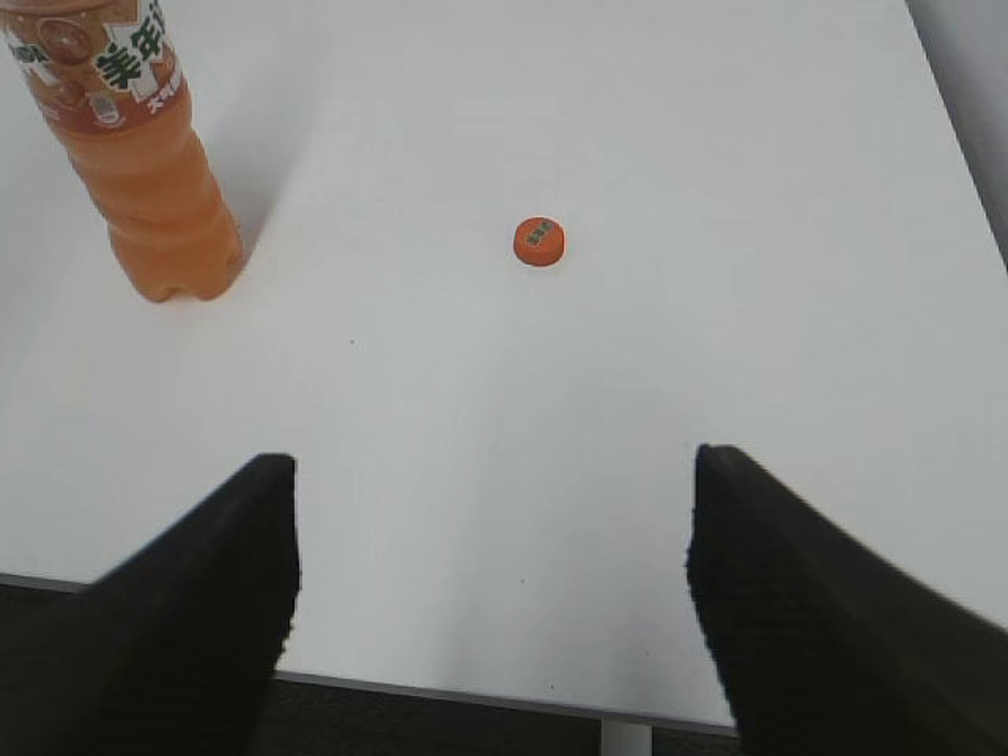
> Which sideways nudge to the bottle @ [96, 59] is the risky one with the orange cap @ [541, 240] nearby, right or left from the camera's view?
right
> Looking at this photo directly, which side of the picture is the bottle @ [96, 59] on, right or left?
left
